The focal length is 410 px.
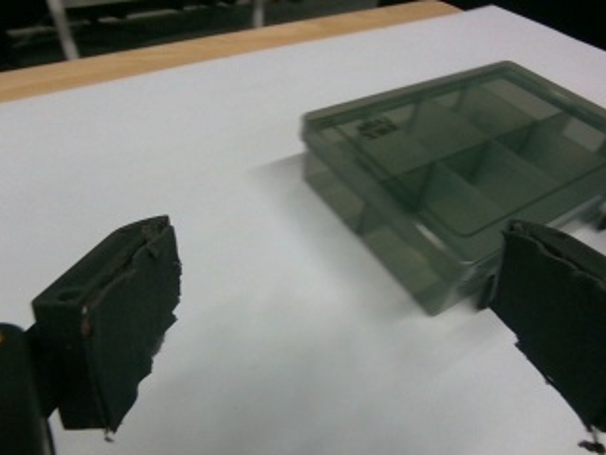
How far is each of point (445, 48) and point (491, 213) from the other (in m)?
0.307

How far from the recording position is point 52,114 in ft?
1.005

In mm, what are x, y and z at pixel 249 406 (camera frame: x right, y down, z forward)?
(-23, 75, 172)

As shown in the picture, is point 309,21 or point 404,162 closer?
point 404,162

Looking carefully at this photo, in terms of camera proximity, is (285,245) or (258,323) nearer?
(258,323)

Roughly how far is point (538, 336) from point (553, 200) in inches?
6.23

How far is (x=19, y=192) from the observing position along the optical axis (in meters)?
0.247

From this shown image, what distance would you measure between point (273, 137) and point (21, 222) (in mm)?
170

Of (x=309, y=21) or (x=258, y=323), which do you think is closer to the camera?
(x=258, y=323)

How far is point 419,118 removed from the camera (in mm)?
275

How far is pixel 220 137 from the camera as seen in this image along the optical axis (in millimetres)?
301

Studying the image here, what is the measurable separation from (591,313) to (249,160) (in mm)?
240

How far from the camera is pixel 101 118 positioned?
1.008 feet

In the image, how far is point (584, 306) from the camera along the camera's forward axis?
7.4 centimetres

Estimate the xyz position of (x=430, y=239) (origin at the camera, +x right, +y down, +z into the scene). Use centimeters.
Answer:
(5.8, 0.6, 18.9)

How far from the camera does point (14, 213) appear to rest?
23.6 cm

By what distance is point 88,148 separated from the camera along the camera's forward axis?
0.282 m

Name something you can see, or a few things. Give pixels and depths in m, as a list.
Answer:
- box (481, 162): 0.259 m
